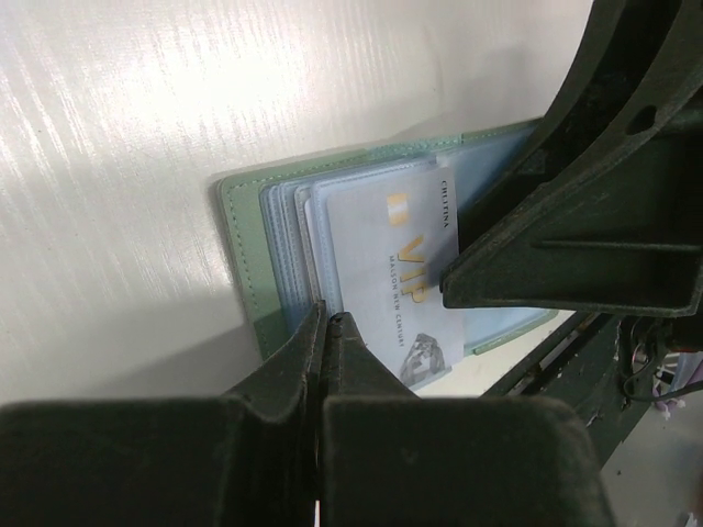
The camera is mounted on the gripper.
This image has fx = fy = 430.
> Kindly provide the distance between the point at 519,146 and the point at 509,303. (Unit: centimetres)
6.8 cm
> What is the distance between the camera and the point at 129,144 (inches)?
4.6 in
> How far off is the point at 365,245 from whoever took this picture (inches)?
5.9 in
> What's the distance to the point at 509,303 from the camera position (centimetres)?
15.3 cm
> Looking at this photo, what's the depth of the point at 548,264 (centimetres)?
14.6 cm
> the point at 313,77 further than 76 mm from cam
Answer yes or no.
yes
